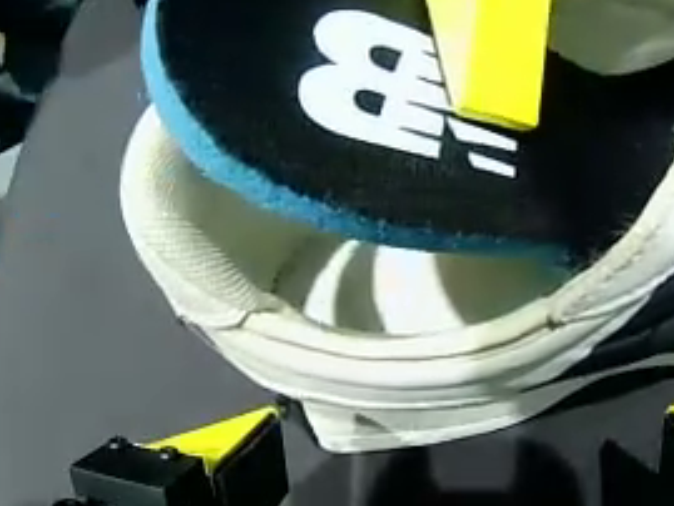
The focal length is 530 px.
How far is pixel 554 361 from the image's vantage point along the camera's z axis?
0.103m

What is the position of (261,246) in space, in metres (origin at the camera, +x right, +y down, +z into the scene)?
(-0.016, -0.001, 0.112)

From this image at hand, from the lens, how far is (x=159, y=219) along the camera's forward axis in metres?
0.093

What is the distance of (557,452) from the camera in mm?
154

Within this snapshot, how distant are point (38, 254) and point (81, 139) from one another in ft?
0.251

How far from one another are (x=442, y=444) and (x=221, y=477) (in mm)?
100

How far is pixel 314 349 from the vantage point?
10.6cm

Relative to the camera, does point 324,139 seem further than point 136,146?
No

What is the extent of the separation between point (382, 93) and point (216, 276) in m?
0.046

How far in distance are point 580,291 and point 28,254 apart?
0.303m

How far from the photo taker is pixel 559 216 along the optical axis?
0.279ft

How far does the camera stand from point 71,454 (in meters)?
0.219

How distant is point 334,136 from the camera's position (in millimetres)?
72

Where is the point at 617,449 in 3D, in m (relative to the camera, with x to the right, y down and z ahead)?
(0.087, 0.066, 0.146)

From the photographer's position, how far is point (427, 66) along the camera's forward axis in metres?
0.086

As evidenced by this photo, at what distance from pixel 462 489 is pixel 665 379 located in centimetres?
7.8

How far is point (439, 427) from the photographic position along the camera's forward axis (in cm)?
16.0

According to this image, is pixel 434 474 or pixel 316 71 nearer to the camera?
pixel 316 71

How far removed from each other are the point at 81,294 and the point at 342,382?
0.196 meters

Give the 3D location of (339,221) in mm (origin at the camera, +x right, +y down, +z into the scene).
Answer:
(0, -4, 69)

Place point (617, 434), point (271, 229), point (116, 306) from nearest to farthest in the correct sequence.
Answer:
point (271, 229) < point (617, 434) < point (116, 306)

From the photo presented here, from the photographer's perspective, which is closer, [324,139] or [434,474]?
[324,139]

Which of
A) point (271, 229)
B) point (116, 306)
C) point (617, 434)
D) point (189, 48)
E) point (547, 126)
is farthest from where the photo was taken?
point (116, 306)
